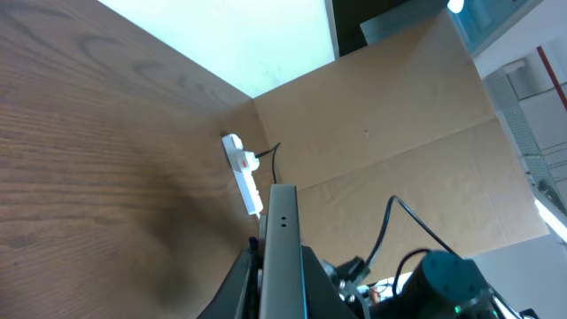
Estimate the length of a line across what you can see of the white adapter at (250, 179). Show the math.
Physical size ≈ 20.6 cm
Edge pixels: (234, 134), (261, 209)
Apparent size = √((261 − 234)² + (209 − 134)²) = 80 px
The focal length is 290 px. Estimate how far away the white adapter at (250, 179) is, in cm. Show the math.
Depth = focal length × physical size ÷ apparent size = 290 × 20.6 ÷ 80 = 74.7 cm
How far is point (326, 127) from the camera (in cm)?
109.0
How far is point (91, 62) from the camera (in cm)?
39.9
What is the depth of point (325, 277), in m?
0.071
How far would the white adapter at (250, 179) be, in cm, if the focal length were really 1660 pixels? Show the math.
Depth = focal length × physical size ÷ apparent size = 1660 × 20.6 ÷ 80 = 427.4 cm
